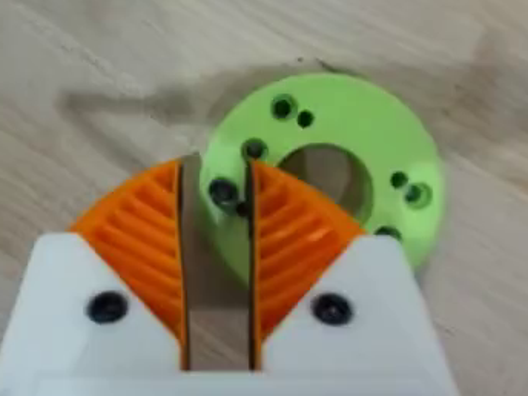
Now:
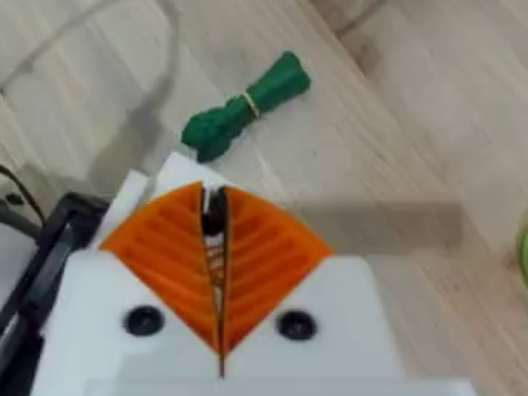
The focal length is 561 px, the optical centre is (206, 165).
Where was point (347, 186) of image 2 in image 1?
out of view
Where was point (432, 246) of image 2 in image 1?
hidden
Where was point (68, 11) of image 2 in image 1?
out of view
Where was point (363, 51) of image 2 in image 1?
out of view
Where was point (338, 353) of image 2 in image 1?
on the gripper
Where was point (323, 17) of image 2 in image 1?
out of view
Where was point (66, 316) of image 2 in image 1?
on the gripper
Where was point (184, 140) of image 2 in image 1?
out of view
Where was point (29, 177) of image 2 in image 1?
out of view
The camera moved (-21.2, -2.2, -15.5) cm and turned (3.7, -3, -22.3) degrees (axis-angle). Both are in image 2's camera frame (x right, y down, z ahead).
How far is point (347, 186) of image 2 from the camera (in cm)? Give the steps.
In image 1: out of view, so can't triangulate
Depth by eye ~ 39.4 cm
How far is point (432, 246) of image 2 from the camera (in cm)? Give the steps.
In image 1: hidden, so can't triangulate
Depth by eye ~ 38.5 cm
